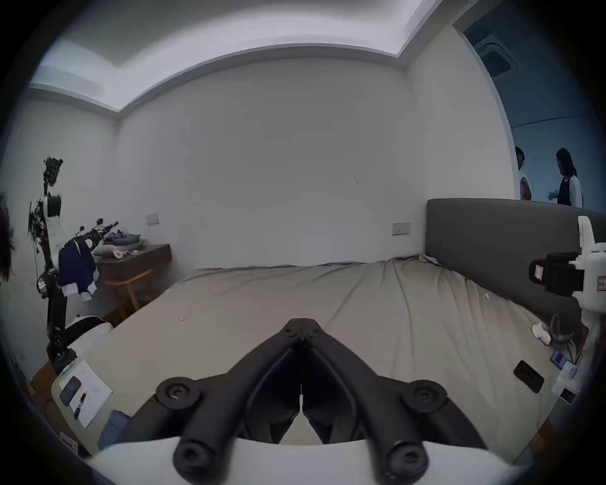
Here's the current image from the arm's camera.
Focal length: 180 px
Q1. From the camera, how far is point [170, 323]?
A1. around 0.61 meters

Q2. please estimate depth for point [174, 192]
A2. around 1.25 meters

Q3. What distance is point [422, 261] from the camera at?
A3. around 1.23 meters

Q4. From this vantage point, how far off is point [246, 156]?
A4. around 1.21 meters

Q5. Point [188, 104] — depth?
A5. around 1.08 meters

